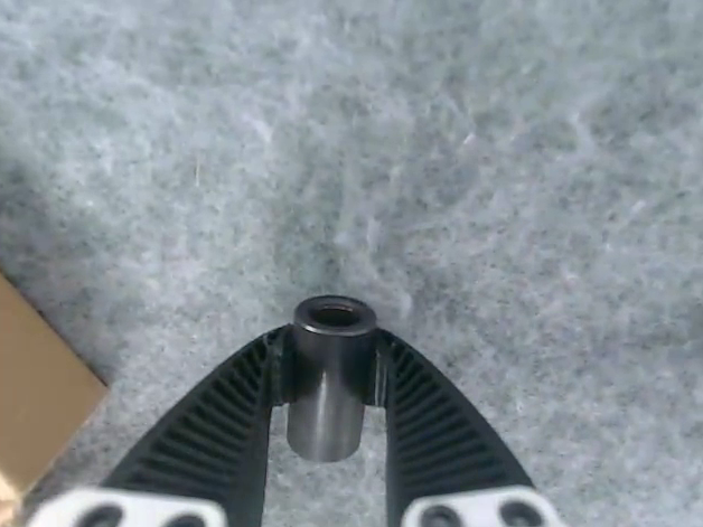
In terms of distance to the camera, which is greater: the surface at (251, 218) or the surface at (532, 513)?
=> the surface at (251, 218)
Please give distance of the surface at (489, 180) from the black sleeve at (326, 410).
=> 6.3 centimeters
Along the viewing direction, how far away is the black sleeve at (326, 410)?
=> 11.4 centimeters
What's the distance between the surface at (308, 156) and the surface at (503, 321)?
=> 6.2 centimeters
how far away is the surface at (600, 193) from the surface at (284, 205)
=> 7.2 centimeters
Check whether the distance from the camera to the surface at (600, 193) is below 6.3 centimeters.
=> no
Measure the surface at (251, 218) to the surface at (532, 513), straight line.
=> 8.3 centimeters
